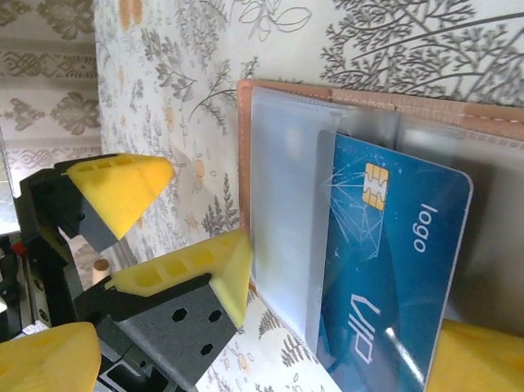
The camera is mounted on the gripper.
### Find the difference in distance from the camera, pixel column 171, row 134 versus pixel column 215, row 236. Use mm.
103

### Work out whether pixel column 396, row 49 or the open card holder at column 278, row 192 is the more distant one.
open card holder at column 278, row 192

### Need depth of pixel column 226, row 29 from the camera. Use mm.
177

